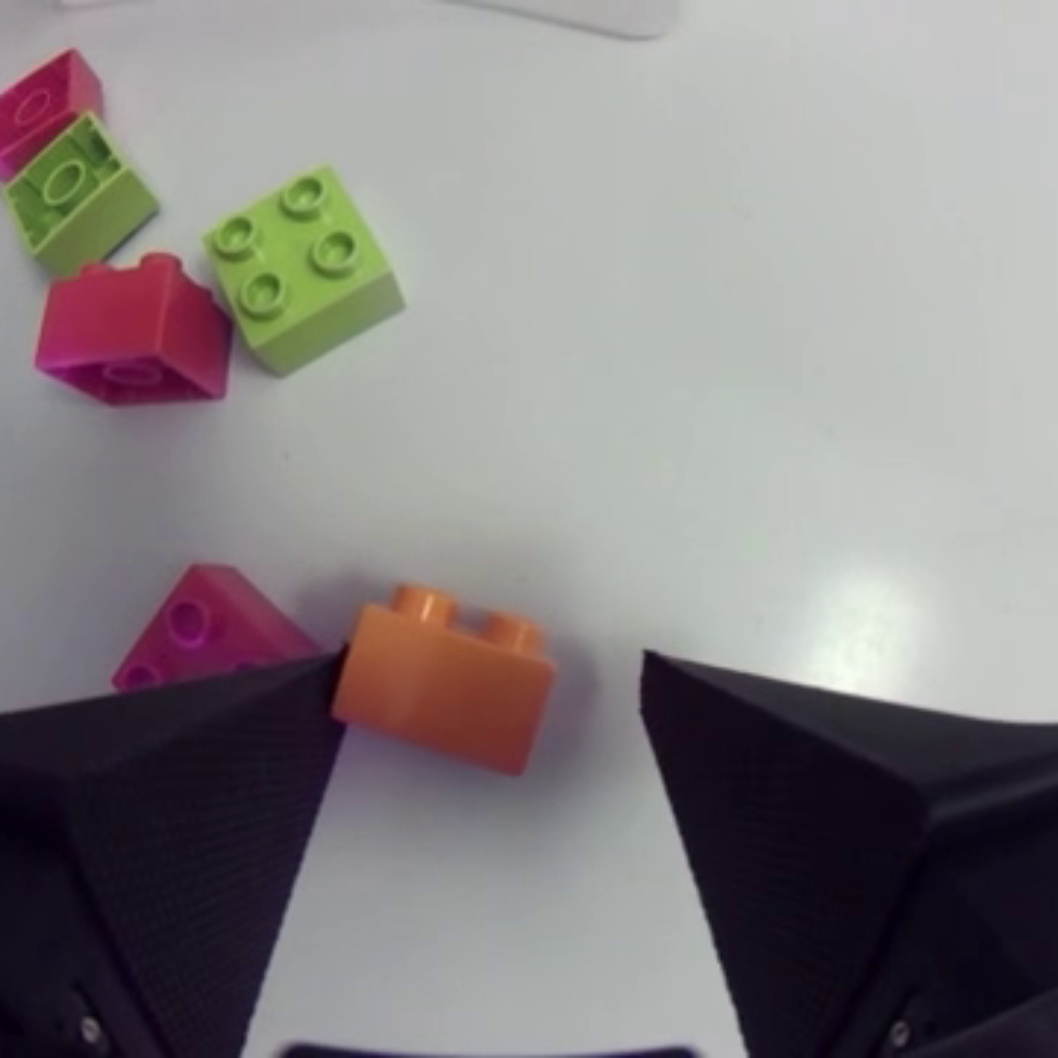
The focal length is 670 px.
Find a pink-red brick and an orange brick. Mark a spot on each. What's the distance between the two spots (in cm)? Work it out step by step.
Pink-red brick: at (207, 624), depth ≈ 11.0 cm
Orange brick: at (445, 677), depth ≈ 10.4 cm
Offset in the image plane ≈ 4.4 cm
Depth offset = 11.0 − 10.4 = 0.6 cm
Total distance = √(offset in the image plane² + depth offset²) = √(4.4² + 0.6²) = 4.4 cm
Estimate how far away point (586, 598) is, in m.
0.13
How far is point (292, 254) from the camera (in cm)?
12.2
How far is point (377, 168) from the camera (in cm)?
14.5
